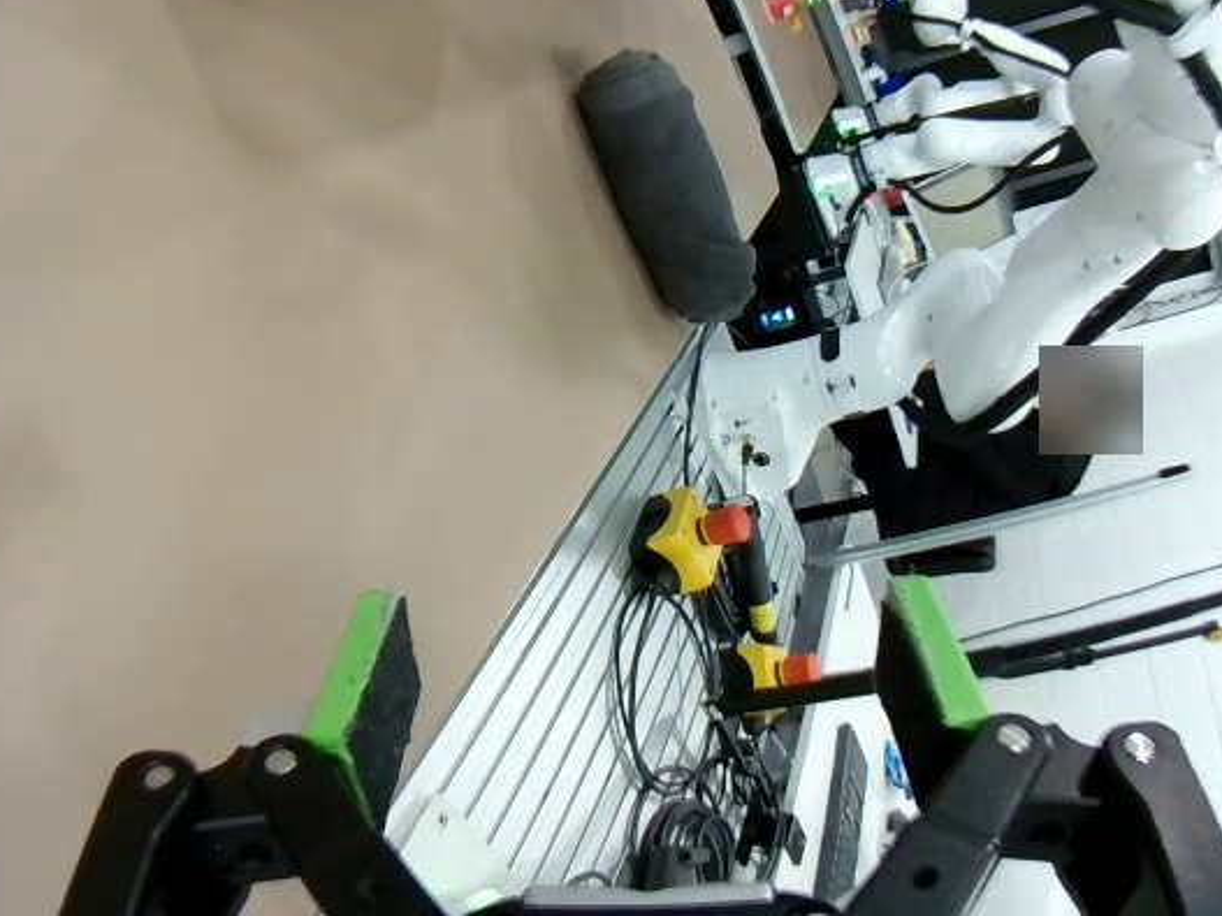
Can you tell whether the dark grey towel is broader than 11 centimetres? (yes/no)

No.

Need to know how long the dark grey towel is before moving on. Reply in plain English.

About 21.2 centimetres, I think.

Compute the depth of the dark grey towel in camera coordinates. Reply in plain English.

The depth is 57.6 centimetres.

